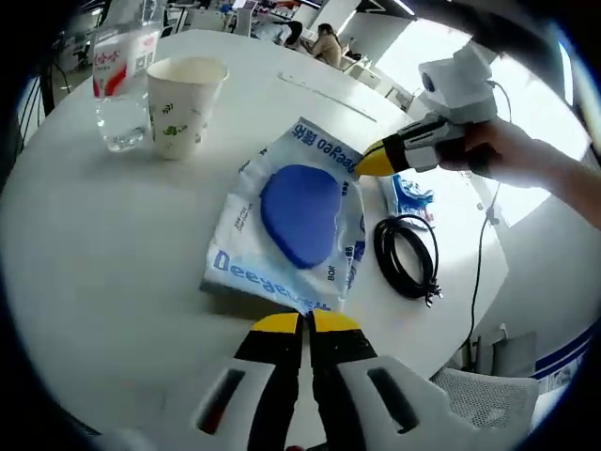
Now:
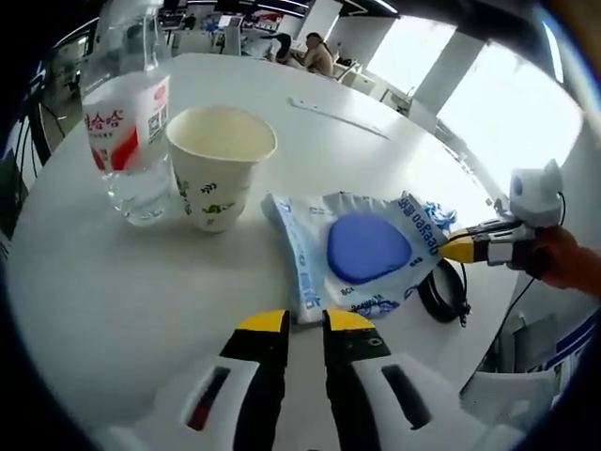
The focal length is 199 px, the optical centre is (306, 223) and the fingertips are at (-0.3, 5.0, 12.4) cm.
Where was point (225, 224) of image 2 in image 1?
[182, 150]
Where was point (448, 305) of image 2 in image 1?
[414, 281]
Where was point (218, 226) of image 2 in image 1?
[175, 152]
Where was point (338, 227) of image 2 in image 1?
[281, 174]
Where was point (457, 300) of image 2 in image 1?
[425, 277]
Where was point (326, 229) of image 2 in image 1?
[269, 172]
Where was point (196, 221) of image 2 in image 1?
[160, 147]
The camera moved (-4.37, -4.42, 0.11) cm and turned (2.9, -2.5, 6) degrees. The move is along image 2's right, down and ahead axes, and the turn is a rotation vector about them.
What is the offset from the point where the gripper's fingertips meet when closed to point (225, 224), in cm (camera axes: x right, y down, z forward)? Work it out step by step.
Match in image 1: (182, 150)
Lens distortion: too large to triangulate
Depth ≈ 14.3 cm
Right of the camera ≈ -6.1 cm
Down from the camera ≈ 0.0 cm
From the fingertips = (right, down, depth) - fingertips = (-6.1, 0.0, 14.3) - (-0.3, 5.0, 12.4) = (-5.8, -5.0, 1.9) cm
Between the fingers? no
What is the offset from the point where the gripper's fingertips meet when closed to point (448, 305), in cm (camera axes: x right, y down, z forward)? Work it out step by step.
Match in image 1: (414, 281)
Lens distortion: too large to triangulate
Depth ≈ 18.4 cm
Right of the camera ≈ 17.7 cm
Down from the camera ≈ 10.2 cm
From the fingertips = (right, down, depth) - fingertips = (17.7, 10.2, 18.4) - (-0.3, 5.0, 12.4) = (18.0, 5.2, 6.0) cm
Between the fingers? no
